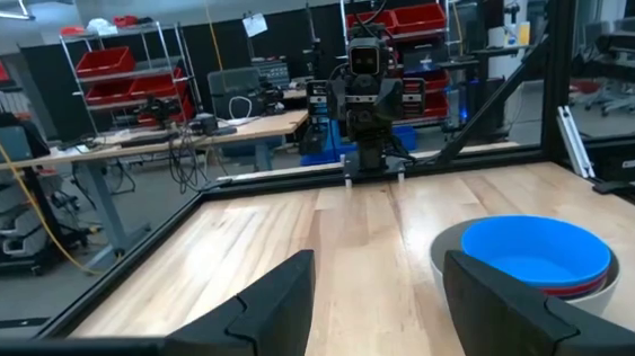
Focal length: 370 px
Robot, how far forward along the tool axis is the bright blue bowl located at (535, 254) from your fingertips? In metres, please. Reply in plain English.
Answer: The bright blue bowl located at (535, 254): 0.231 m.
Is the bright blue bowl located at (535, 254) sitting left or right of the fingertips? Reply in plain English.
Answer: Right!
